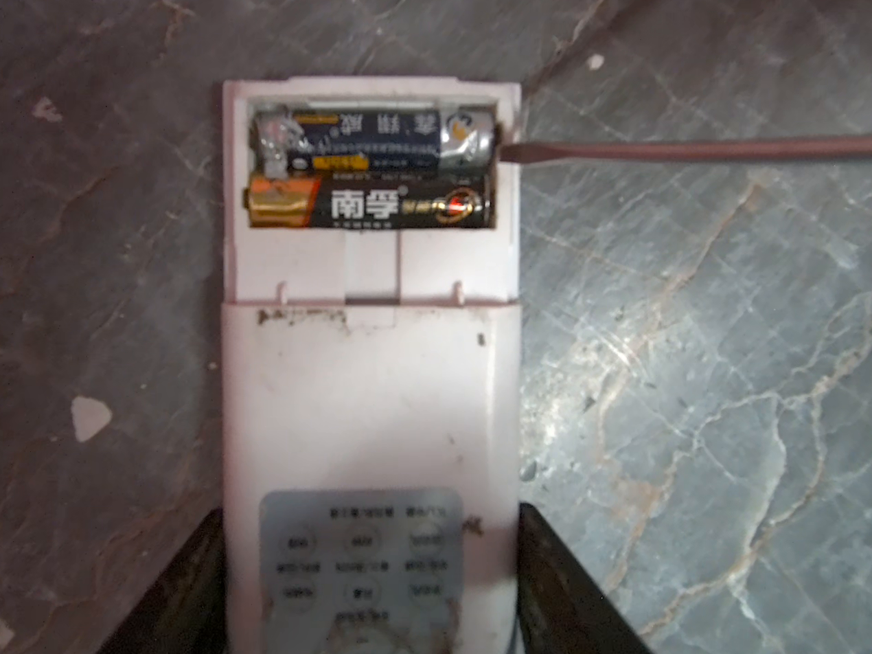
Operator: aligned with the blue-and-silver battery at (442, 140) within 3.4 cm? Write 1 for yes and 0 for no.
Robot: 0
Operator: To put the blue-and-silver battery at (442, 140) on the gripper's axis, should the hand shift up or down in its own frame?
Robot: Up.
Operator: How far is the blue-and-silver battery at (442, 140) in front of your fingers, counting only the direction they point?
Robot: 2.4 cm.
